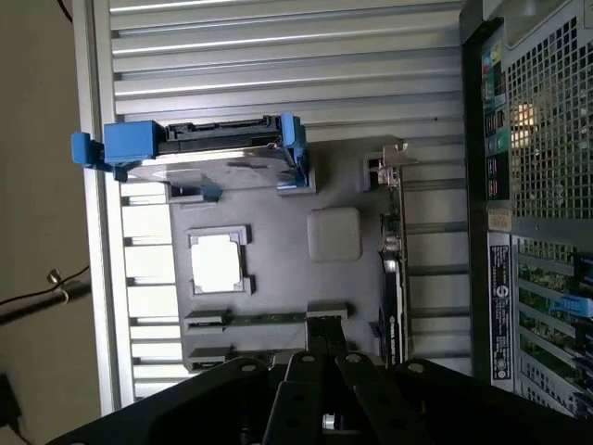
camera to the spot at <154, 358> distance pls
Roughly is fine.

14 in.

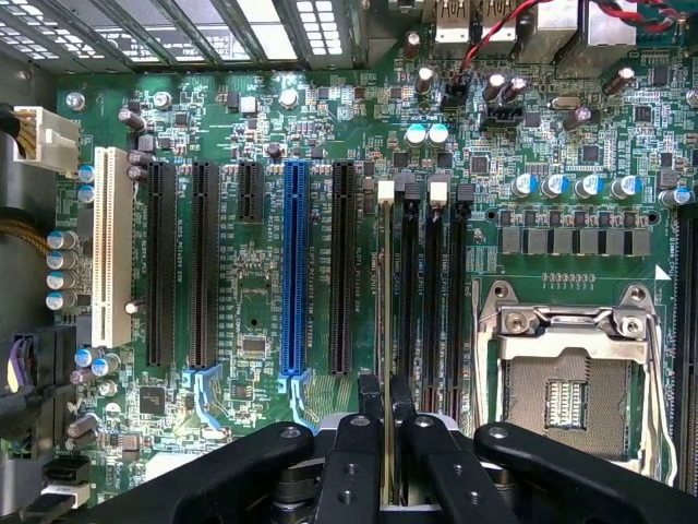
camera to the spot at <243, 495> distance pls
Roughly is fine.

3 in.

